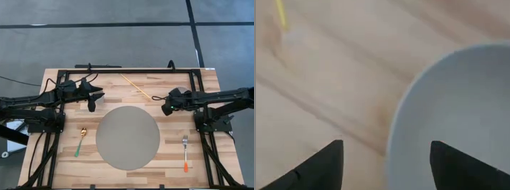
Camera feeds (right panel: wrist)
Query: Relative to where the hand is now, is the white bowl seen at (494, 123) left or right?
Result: right
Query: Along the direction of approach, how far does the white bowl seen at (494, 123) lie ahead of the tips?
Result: around 89mm
